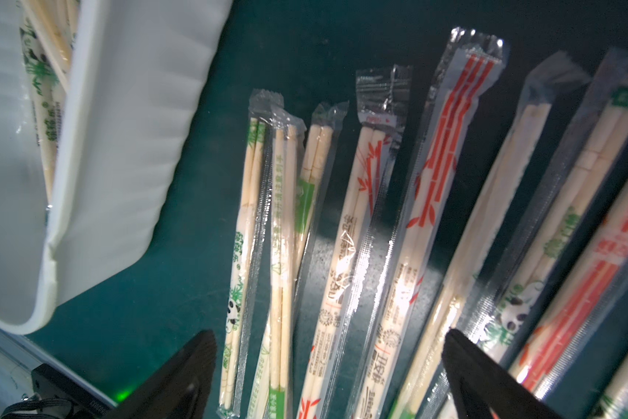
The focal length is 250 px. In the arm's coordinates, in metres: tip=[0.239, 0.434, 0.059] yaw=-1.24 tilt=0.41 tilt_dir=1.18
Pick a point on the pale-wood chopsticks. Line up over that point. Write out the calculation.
Pale-wood chopsticks: pixel (347, 244)
Going straight down, the gripper lands at: (349, 294)
Offset right in the image ≈ -0.002 m
Offset up in the image ≈ 0.026 m
Image right, in the arm's axes = (cos(yaw), sin(yaw)) = (cos(-1.24), sin(-1.24)) = (0.325, -0.946)
Image up, in the arm's axes = (-sin(yaw), cos(yaw)) = (0.946, 0.325)
Move = offset right × image right + offset up × image up = -0.002 × (0.325, -0.946) + 0.026 × (0.946, 0.325) = (0.024, 0.010) m
Goal = tip + move = (0.239, 0.434) + (0.024, 0.010) = (0.263, 0.444) m
Distance to move = √(0.024² + 0.010²) = 0.026 m
Already lined up (within 0.02 m)? 0.026 ≥ 0.02, so no
